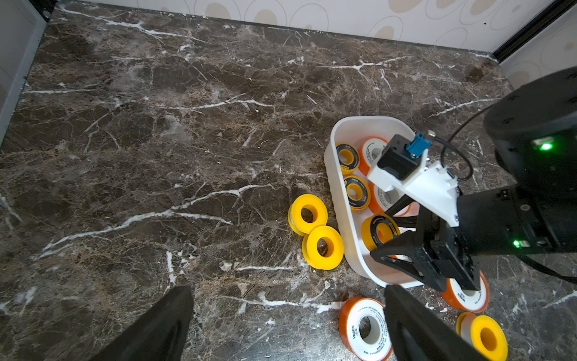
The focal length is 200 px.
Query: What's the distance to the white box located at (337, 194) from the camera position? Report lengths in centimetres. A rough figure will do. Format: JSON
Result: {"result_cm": 31}
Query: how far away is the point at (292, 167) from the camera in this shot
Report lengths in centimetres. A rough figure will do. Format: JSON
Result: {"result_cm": 36}
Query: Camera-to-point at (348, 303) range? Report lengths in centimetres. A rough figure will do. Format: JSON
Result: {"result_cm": 29}
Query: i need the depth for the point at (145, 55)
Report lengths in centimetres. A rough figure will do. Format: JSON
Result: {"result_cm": 38}
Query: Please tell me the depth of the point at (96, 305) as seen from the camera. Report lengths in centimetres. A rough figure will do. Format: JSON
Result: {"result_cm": 24}
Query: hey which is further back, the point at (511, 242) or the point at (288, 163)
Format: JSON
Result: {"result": "point at (288, 163)"}
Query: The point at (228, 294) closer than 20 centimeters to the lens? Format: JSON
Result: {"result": false}
